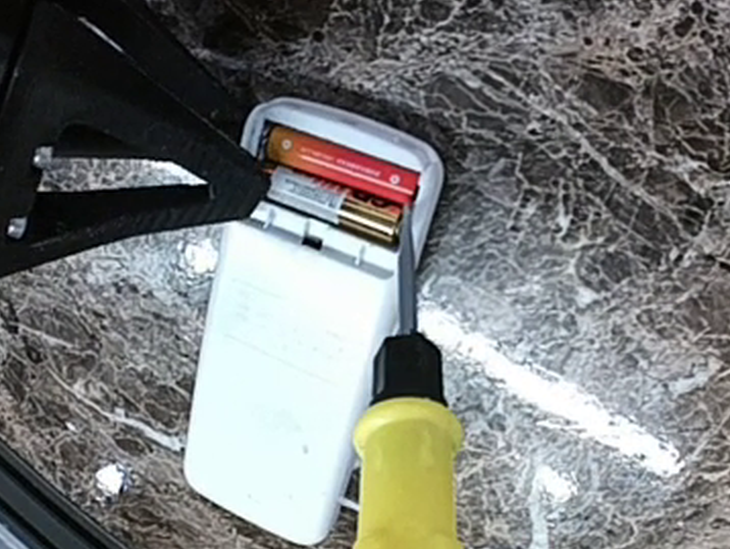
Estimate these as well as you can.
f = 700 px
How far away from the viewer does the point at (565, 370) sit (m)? About 0.183 m.
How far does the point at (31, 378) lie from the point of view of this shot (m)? Roughly 0.267 m from the viewpoint.
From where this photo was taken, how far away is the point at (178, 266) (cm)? Approximately 22.1 cm.
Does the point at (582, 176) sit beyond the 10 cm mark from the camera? Yes.
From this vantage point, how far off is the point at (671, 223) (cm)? Close to 16.2 cm.
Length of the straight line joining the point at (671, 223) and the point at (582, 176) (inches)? Around 1.0 in, point to point.
